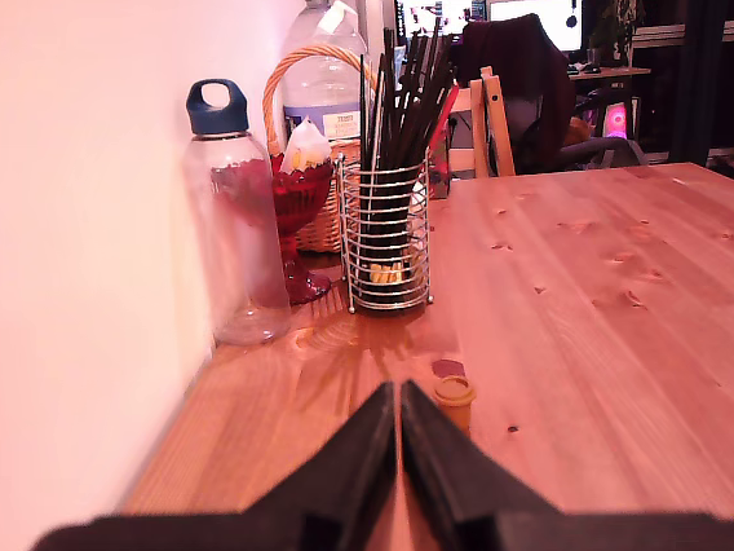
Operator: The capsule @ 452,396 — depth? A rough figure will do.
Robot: 44 cm
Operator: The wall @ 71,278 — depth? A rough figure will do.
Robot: 37 cm
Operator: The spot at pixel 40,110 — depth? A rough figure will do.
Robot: 34 cm
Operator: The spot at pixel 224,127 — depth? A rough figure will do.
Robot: 50 cm
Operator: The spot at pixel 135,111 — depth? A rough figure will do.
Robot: 45 cm
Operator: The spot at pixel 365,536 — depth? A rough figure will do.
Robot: 8 cm
